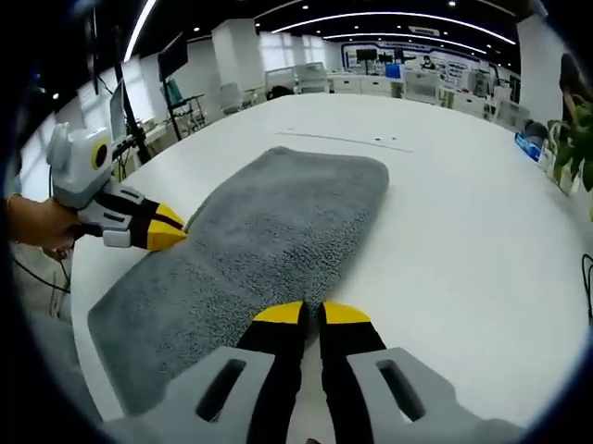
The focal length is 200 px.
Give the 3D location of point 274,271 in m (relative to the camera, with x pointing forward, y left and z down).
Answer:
(0.135, 0.023, 0.040)

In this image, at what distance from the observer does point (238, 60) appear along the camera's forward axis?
2.99 m

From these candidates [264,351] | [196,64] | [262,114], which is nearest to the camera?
[264,351]

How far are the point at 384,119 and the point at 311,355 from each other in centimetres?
50.1

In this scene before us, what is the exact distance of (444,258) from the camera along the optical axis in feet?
0.45

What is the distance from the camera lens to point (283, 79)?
2298mm

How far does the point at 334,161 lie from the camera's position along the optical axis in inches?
9.20

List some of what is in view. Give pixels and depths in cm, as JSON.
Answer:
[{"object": "towel", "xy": [269, 231], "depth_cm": 16.2}]

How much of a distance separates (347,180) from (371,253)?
0.268 feet

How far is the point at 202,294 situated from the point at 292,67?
3.07 m

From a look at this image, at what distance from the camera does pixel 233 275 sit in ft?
0.45

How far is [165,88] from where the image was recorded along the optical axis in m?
1.13

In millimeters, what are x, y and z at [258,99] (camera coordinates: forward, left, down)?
(3013, 861, -2089)

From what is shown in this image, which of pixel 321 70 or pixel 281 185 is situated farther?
pixel 321 70

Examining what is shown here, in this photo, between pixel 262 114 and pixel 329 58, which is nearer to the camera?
pixel 262 114

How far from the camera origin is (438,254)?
0.14 metres

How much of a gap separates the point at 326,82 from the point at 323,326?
288.0 cm

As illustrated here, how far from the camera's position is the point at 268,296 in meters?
0.12
